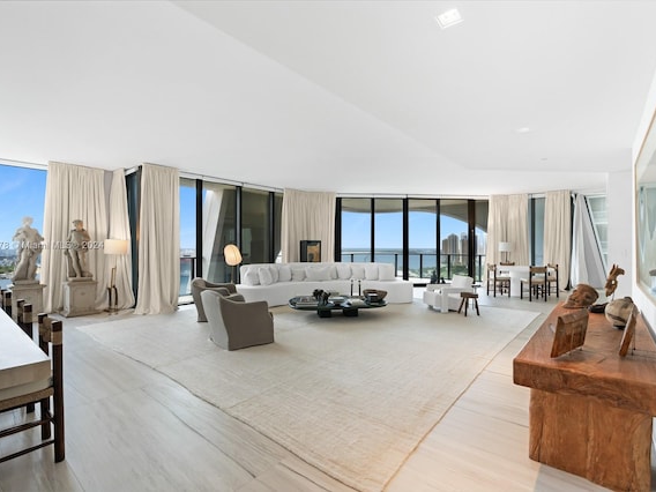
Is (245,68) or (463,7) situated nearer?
(463,7)

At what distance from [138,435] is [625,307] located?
11.5 feet

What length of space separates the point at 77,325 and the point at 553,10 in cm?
681

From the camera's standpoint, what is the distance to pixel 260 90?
10.7 ft

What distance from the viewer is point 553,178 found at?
25.1 feet

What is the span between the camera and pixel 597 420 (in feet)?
5.95

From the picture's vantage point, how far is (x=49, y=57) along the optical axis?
8.82ft

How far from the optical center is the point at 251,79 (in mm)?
3019

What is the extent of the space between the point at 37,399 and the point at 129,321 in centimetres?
404

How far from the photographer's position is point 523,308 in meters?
7.15

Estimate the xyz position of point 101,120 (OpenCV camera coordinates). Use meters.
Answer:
(-2.69, -1.48, 4.11)

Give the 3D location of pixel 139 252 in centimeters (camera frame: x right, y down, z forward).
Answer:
(-353, 12, 649)

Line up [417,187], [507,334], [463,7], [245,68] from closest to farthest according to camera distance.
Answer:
[463,7], [245,68], [507,334], [417,187]

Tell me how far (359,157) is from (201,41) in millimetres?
3716

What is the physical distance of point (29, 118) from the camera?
13.2 ft

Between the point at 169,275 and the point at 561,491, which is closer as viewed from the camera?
the point at 561,491

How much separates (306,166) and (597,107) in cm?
460

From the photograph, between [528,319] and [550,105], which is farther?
[528,319]

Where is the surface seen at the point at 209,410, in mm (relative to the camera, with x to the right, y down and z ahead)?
(-932, 1295, 2736)

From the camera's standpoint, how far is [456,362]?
3.85 m

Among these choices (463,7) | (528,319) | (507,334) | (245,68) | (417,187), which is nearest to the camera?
(463,7)

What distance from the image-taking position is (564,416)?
192cm

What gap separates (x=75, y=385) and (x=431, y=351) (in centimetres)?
371
